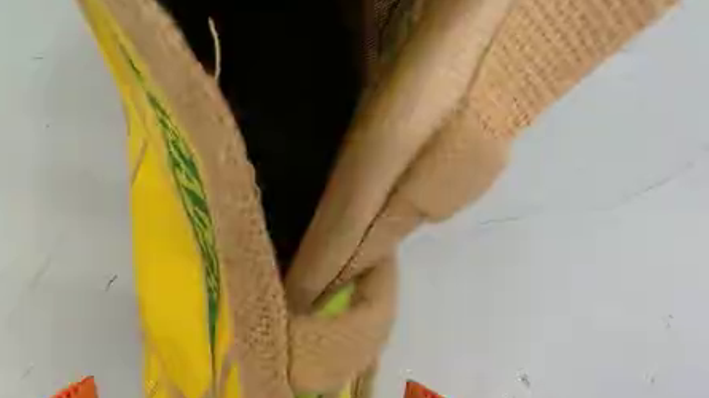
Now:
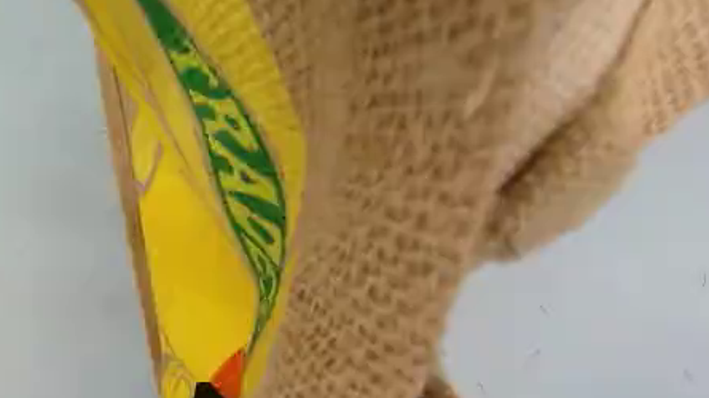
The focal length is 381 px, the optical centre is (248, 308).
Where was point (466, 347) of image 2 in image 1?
[558, 375]
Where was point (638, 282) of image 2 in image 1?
out of view
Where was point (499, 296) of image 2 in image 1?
[613, 306]
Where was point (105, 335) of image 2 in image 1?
[60, 356]
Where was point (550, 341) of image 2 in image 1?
[670, 365]
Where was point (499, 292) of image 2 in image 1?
[614, 299]
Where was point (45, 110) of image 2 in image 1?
out of view
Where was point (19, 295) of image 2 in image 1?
out of view
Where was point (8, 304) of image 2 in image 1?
out of view
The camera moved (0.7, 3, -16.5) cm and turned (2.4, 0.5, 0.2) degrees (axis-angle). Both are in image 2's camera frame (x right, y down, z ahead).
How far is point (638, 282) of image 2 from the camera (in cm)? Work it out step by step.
Same point in image 1: out of view, so can't triangulate
Depth ≈ 55.5 cm
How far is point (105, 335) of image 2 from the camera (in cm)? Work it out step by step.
Same point in image 1: (60, 356)
Lens distortion: small
With the camera's turn undone = (60, 356) rotated by (-2.4, -0.5, -0.2) degrees = (55, 373)
Disparity in x = 55 − 105 = -50 px
Pixels from centre = 55 − 248 = -193 px
Depth = (focal length × move right − pixels from centre × move ahead) / disparity = (381 × 0.7 − (-193) × (-16.5)) / (-50) = (266.7 − 3184.5) / (-50) = -2917.8 / (-50) = 58.4 cm
